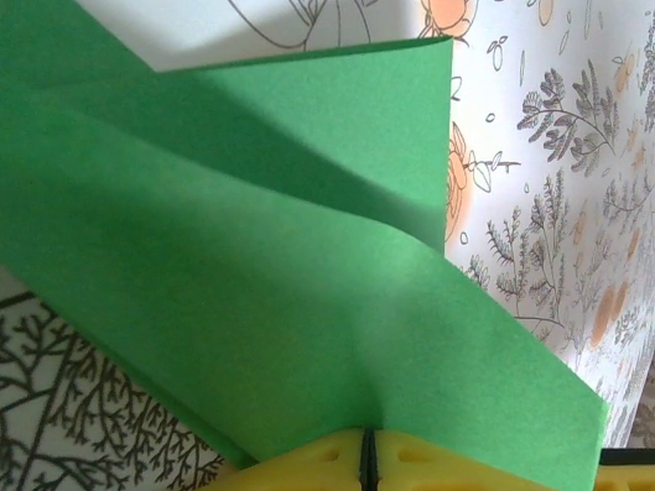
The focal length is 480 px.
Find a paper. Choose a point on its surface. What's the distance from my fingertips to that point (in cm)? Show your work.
Where the fingertips would meet: at (368, 451), depth: about 9.4 cm
Paper: at (238, 244), depth: about 6.4 cm
Ahead = object depth - fingertip depth = 6.4 - 9.4 = -3.0 cm
Right of the fingertips: about -1.8 cm
Down from the fingertips: about -3.8 cm
Total distance = sqrt(ahead^2 + right^2 + down^2) = sqrt((-3.0)^2 + (-1.8)^2 + (-3.8)^2) = 5.2 cm
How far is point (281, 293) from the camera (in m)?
0.071
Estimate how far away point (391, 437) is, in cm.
8.4
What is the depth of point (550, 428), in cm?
9.8
